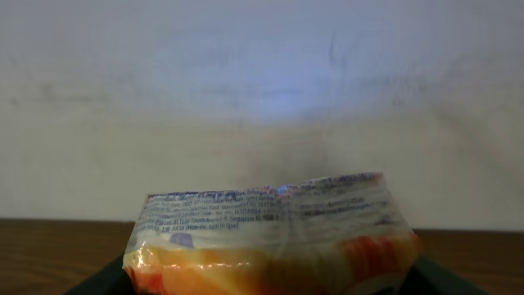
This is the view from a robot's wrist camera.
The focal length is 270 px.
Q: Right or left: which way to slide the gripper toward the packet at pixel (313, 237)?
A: right
